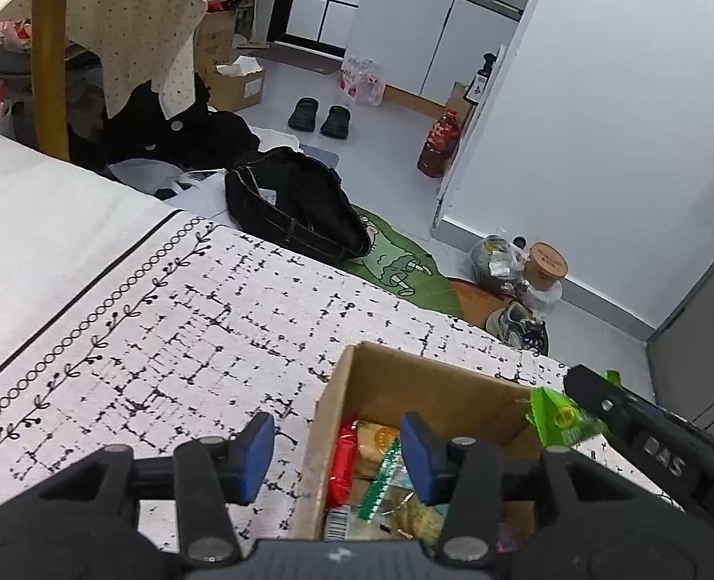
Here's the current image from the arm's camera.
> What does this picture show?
A black gripper with blue finger pads is in front of an open cardboard box of small packaged items on a patterned cloth, with a cluttered floor beyond.
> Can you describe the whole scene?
An open cardboard box holding colorful packets sits on a white cloth with a black pattern, and a bright green packet is by a black arm at the box's right side. A black gripper with blue pads is in the foreground. Behind the cloth, a black bag, a green mat, shoes, bottles and other household things are spread over a light floor near white walls and cabinets.
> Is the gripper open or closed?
The gripper is open.
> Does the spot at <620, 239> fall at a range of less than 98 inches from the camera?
Yes
